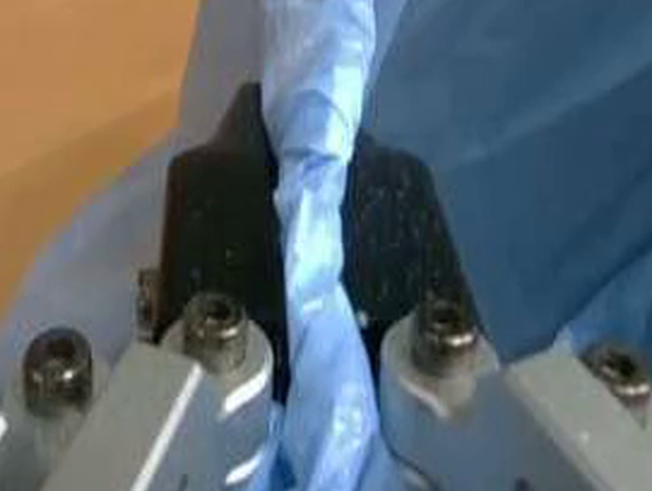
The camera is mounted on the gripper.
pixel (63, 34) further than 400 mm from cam yes
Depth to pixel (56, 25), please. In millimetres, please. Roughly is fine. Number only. 703
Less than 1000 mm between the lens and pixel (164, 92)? yes
